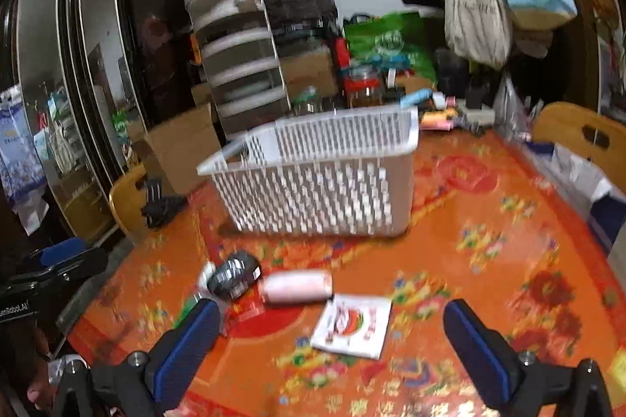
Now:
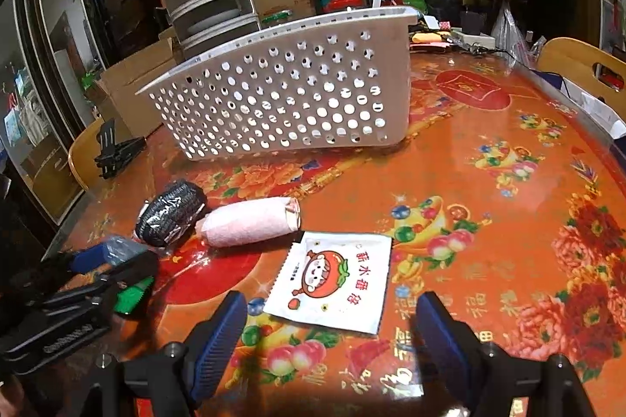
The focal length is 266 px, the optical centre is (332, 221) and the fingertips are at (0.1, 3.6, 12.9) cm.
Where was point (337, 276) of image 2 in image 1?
[356, 324]
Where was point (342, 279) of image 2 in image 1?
[359, 326]
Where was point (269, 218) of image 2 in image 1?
[313, 286]
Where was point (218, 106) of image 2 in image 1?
[269, 198]
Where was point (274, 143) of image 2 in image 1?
[311, 229]
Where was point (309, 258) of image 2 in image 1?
[339, 312]
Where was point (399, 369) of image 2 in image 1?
[392, 379]
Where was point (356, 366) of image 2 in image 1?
[366, 378]
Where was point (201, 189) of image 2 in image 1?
[255, 258]
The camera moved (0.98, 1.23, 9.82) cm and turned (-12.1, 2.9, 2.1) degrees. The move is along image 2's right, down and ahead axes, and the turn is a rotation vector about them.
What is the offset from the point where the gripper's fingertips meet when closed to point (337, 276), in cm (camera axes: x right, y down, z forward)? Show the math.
Match in image 1: (356, 324)
Lens distortion: too large to triangulate
Depth by eye ≈ 15.2 cm
Right of the camera = (x - centre x) · depth / focal length = (337 - 332) · 15.2 / 266 = 0.3 cm
Down from the camera = (y - centre y) · depth / focal length = (276 - 221) · 15.2 / 266 = 3.1 cm
From the fingertips = (right, down, depth) - fingertips = (0.3, 3.1, 15.2) - (0.1, 3.6, 12.9) = (0.2, -0.5, 2.3) cm
Between the fingers? no
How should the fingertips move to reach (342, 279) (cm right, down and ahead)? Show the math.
Match in image 1: (359, 326)
Lens distortion: too large to triangulate
Depth by eye ≈ 15.0 cm
Right of the camera = (x - centre x) · depth / focal length = (342 - 332) · 15.0 / 266 = 0.6 cm
Down from the camera = (y - centre y) · depth / focal length = (279 - 221) · 15.0 / 266 = 3.3 cm
From the fingertips = (right, down, depth) - fingertips = (0.6, 3.3, 15.0) - (0.1, 3.6, 12.9) = (0.5, -0.3, 2.1) cm
Between the fingers? no
